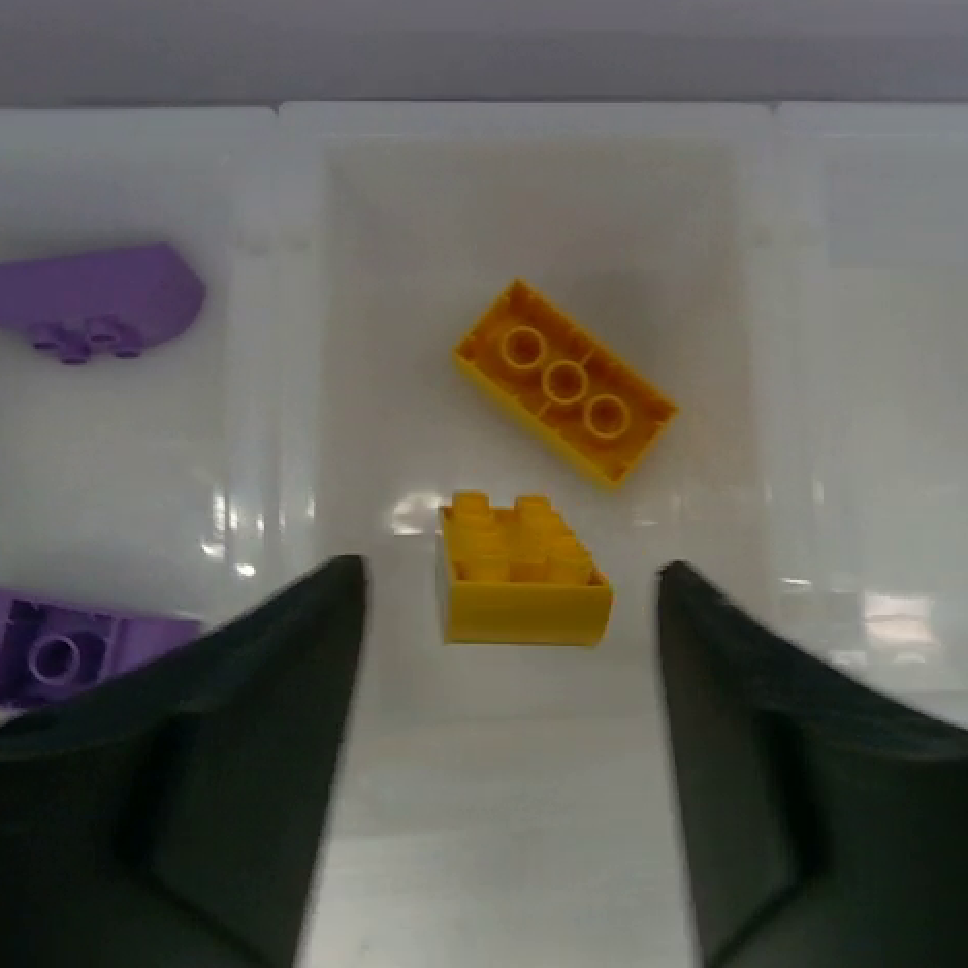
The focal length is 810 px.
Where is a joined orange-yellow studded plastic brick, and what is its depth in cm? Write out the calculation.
Location: (568, 389)
Opposite edges: (482, 317), (647, 452)
Size in pixels = √((647 - 482)² + (452 - 317)²) = 213 px
Actual size ≈ 6.3 cm
Depth = focal length · actual size / size in pixels = 810 · 6.3 / 213 = 24.0 cm
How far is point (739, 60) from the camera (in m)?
0.263
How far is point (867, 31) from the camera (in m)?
0.252
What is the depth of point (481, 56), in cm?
25.8
